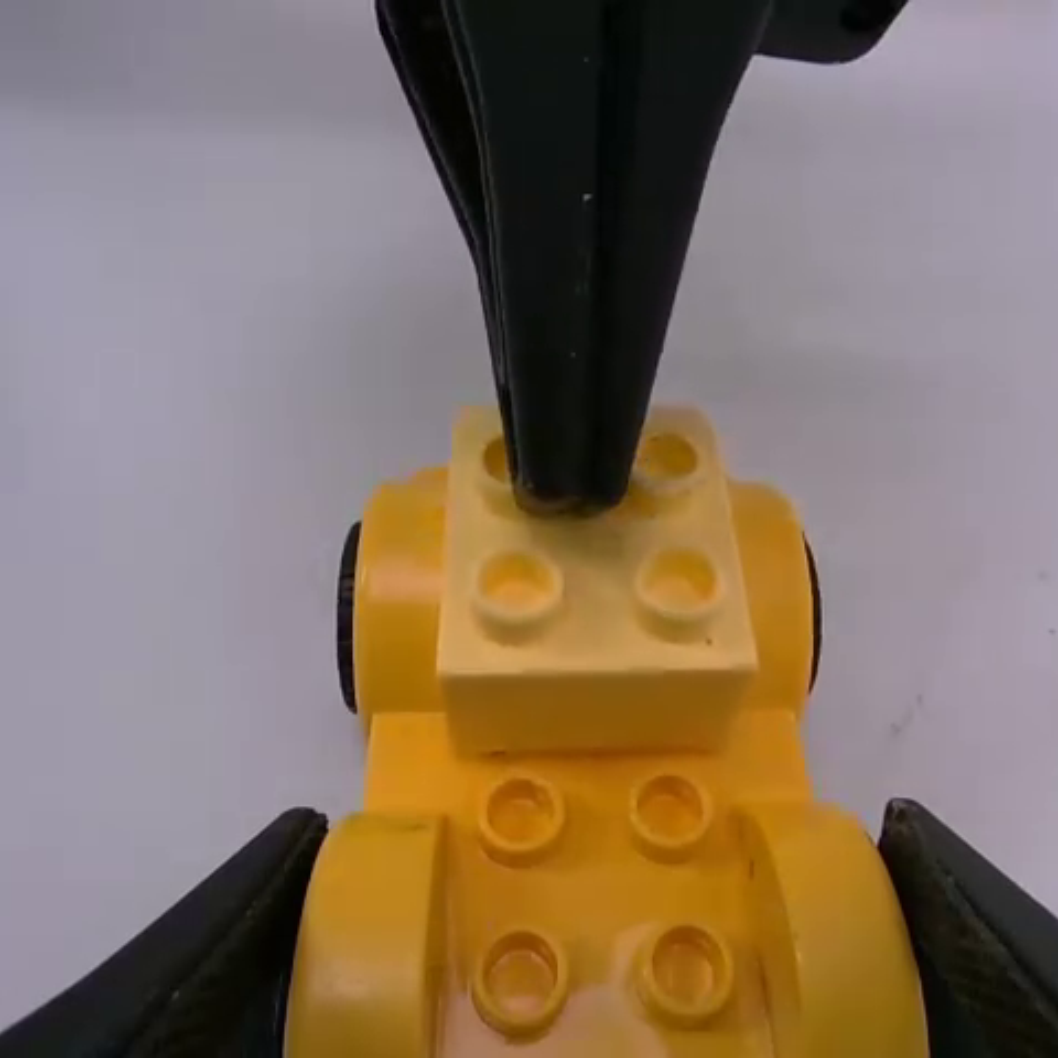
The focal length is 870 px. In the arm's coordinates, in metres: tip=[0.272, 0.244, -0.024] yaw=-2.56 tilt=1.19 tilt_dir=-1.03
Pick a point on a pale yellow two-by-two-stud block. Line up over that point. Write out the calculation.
Pale yellow two-by-two-stud block: pixel (598, 638)
Where the gripper would land: (601, 856)
Gap right in the picture ≈ -0.002 m
Gap up in the picture ≈ 0.013 m
Picture right, in the arm's axes = (cos(yaw), sin(yaw)) = (cos(-2.56), sin(-2.56)) = (-0.836, -0.549)
Picture up, in the arm's axes = (-sin(yaw), cos(yaw)) = (0.549, -0.836)
Move = gap right * picture right + gap up * picture up = -0.002 * (-0.836, -0.549) + 0.013 * (0.549, -0.836) = (0.009, -0.010) m
Target = tip + move = (0.272, 0.244) + (0.009, -0.010) = (0.281, 0.234) m
Length of the move = sqrt(0.009^2 + (-0.010)^2) = 0.013 m
Already lined up (within 0.02 m)? 0.013 < 0.02, so yes
